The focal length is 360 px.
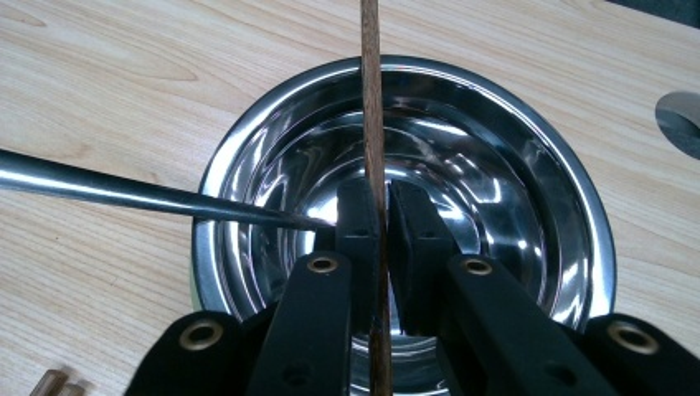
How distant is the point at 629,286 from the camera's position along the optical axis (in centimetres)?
16.6

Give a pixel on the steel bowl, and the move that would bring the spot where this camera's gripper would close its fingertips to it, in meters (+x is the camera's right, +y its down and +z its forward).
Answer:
(580, 198), offset (0.072, -0.006, 0.012)

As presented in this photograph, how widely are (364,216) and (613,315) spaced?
5.0cm

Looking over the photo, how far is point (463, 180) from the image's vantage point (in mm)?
159

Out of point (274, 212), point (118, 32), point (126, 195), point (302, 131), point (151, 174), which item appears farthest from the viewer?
point (118, 32)

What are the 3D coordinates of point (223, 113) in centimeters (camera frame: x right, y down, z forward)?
(-6.7, -4.5, 19.1)

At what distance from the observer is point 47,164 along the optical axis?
91 millimetres

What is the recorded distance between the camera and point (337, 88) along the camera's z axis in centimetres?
14.1

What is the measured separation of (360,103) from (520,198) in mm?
75

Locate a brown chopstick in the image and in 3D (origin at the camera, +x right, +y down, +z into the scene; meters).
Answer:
(372, 116), at (0.007, -0.026, 0.113)

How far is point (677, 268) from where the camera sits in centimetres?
17.1

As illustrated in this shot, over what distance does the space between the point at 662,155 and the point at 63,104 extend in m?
0.324

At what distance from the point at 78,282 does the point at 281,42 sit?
0.162 meters

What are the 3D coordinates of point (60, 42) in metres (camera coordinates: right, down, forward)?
(-0.165, -0.089, 0.203)

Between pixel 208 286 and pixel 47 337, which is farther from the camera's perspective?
pixel 47 337

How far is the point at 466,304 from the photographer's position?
0.063m

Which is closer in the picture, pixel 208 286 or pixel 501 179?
pixel 208 286

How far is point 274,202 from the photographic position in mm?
137

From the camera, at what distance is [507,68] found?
0.705 feet
